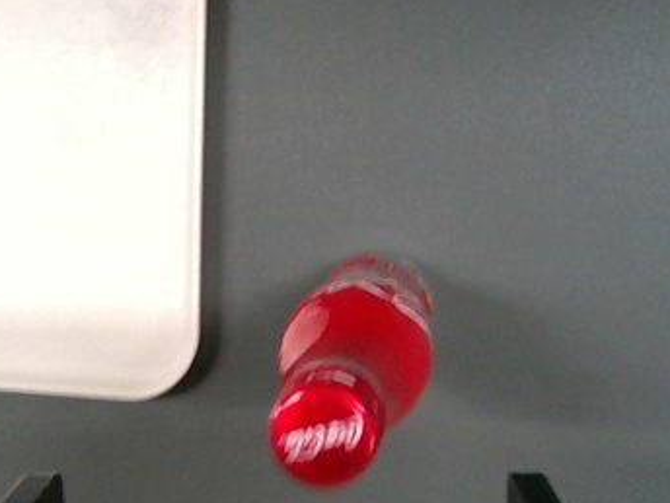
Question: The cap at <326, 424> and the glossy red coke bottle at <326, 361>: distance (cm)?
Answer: 2.0

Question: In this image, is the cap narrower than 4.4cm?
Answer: yep

